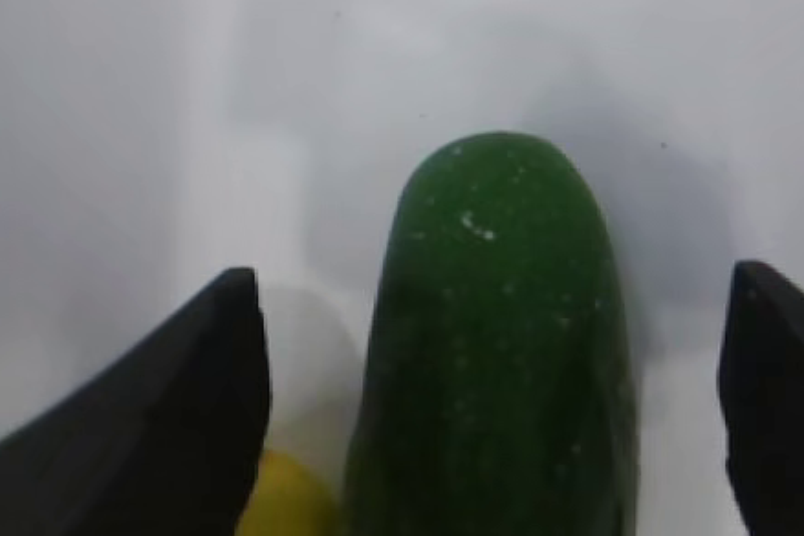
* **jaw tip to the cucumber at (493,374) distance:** 0.7 cm
